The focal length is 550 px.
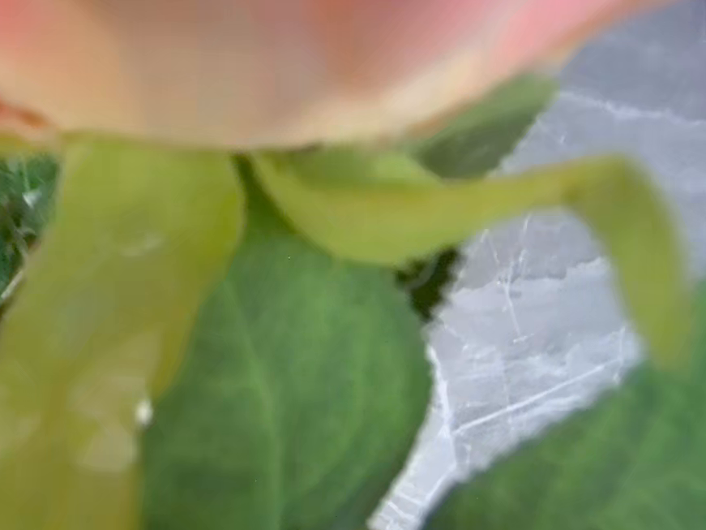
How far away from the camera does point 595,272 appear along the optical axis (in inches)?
9.86

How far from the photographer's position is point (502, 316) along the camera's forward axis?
0.803 feet

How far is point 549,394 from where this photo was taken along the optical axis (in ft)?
0.808

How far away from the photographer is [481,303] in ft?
0.800

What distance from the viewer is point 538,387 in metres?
0.246
